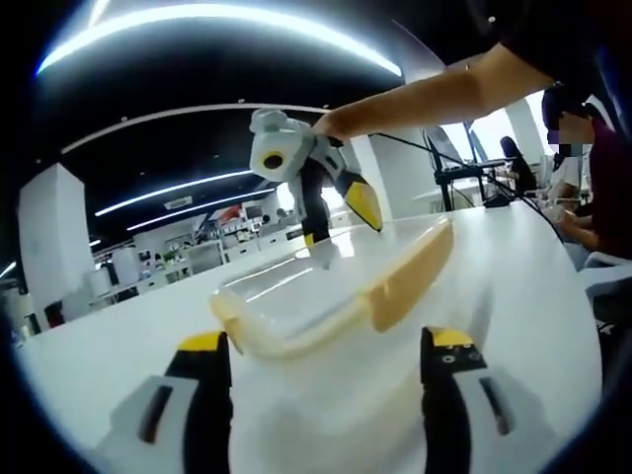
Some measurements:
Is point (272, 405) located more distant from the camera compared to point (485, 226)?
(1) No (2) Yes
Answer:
1
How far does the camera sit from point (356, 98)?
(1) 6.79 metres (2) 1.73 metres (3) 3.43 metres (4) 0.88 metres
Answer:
3
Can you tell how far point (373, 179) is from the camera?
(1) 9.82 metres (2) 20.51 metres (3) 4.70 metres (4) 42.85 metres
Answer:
3
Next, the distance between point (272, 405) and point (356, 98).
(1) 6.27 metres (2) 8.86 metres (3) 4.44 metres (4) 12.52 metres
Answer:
3
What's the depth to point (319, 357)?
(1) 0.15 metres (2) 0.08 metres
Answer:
1
